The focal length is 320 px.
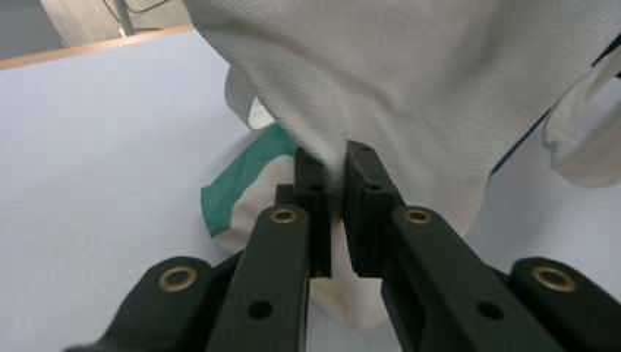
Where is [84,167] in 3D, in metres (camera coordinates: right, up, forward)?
(-0.175, 0.006, 0.245)

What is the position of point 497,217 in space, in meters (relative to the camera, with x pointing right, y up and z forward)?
(0.151, -0.034, 0.252)

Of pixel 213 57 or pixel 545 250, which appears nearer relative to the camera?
pixel 545 250

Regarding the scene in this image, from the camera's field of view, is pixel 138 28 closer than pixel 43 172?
No

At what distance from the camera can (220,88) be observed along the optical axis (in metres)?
0.335

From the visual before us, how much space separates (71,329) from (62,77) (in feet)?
0.862

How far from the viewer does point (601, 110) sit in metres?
0.394

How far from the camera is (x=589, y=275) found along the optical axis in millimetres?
229

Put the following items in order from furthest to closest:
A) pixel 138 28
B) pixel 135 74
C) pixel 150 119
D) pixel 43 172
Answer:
1. pixel 138 28
2. pixel 135 74
3. pixel 150 119
4. pixel 43 172

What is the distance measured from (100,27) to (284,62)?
6.788 feet

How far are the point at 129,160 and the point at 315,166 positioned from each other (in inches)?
8.43

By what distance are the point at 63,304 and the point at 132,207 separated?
70 mm

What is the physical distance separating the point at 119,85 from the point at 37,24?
140.3cm

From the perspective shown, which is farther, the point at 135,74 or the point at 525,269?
the point at 135,74

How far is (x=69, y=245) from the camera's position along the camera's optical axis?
0.202 metres

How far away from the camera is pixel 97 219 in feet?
0.712

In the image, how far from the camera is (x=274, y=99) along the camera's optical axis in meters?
0.096

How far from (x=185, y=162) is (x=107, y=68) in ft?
0.560

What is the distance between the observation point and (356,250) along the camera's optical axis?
0.089 m

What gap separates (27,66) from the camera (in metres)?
0.322

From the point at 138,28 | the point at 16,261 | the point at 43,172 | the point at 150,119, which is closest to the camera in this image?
the point at 16,261

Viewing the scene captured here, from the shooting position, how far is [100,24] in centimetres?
169.5

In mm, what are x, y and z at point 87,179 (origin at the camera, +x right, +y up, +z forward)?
(-168, -3, 238)
